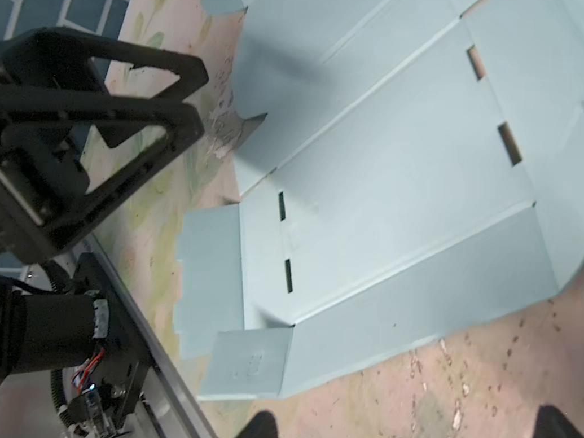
The nearer to the camera, of the sheet @ (407, 161) and pixel (484, 384), is pixel (484, 384).
Measured from the camera, pixel (225, 185) is 32.5 cm away.
The distance between the camera and pixel (24, 340) comes out to 38.5 cm.
Of the two, pixel (239, 164) and pixel (478, 71), the one nearest the camera is pixel (478, 71).
Straight-line distance, pixel (225, 185) to the sheet @ (407, 161): 17.2 cm.
The distance between the camera and pixel (174, 349) comes out to 34.8 cm.
